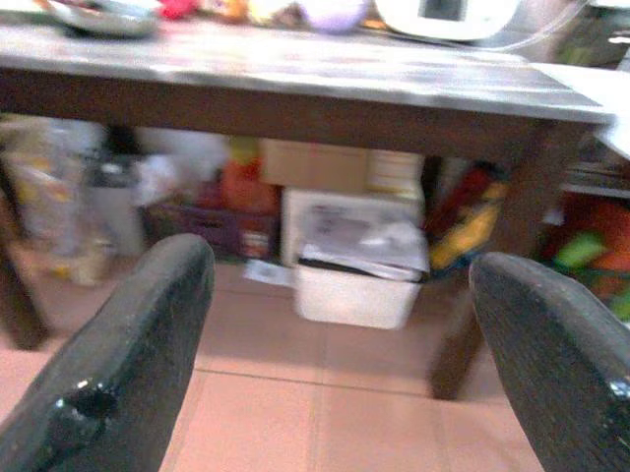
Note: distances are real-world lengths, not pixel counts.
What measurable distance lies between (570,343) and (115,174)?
126.4 cm

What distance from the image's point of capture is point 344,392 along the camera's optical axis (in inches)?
37.09

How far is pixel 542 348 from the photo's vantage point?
73mm

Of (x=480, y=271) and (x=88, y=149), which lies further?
(x=88, y=149)

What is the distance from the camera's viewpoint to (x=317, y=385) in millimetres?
951

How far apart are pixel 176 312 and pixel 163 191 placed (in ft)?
3.918

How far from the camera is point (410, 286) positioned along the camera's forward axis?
3.193 feet

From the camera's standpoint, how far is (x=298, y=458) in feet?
2.693

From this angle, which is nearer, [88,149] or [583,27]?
[583,27]

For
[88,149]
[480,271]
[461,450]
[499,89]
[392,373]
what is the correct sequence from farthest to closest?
[88,149]
[392,373]
[461,450]
[499,89]
[480,271]

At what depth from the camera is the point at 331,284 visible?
3.295ft

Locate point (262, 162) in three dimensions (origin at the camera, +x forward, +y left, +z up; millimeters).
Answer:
(1102, 159, 199)

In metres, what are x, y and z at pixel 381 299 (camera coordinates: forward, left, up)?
(1.020, -0.155, -0.163)

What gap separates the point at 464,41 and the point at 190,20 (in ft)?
1.877

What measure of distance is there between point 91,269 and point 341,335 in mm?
735

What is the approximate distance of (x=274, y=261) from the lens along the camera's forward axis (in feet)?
4.136

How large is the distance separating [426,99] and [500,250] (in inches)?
11.99

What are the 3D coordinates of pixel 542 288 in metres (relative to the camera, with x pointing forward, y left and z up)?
(0.078, -0.043, -0.010)

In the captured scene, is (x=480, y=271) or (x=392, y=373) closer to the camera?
(x=480, y=271)

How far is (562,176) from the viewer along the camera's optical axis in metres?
0.570

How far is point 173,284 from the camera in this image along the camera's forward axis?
0.074 meters

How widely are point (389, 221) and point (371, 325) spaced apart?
11.41 inches

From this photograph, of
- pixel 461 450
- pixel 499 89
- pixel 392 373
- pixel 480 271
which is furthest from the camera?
pixel 392 373
